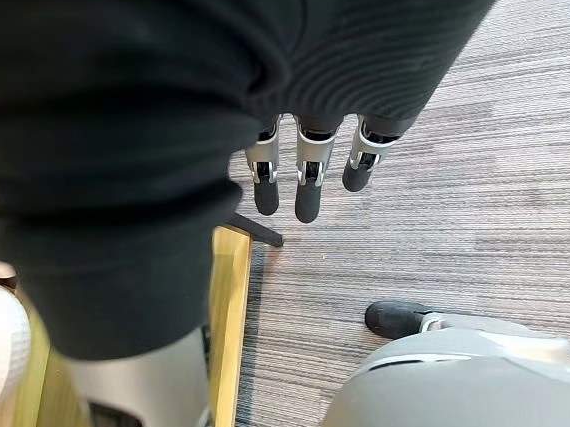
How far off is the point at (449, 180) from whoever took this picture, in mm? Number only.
538
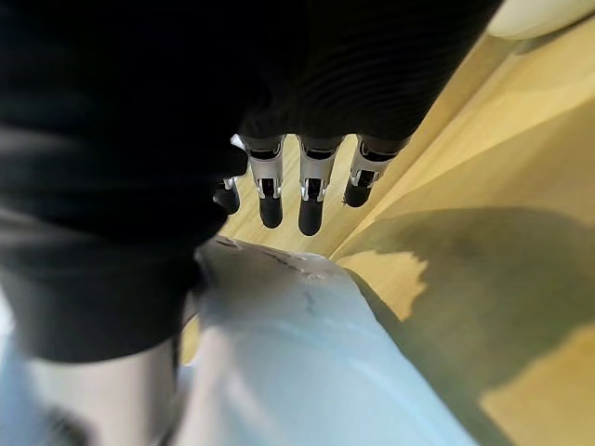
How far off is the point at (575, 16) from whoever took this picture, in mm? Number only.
109
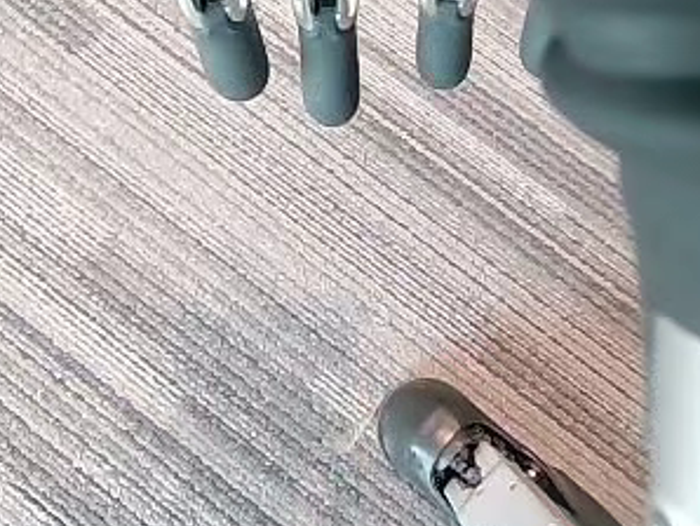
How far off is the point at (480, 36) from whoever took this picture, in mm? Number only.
524
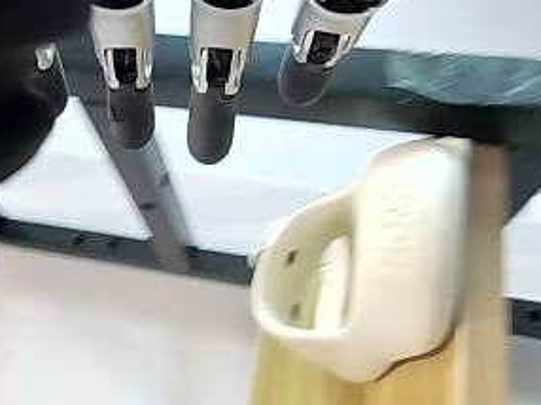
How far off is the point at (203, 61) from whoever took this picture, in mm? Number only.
140
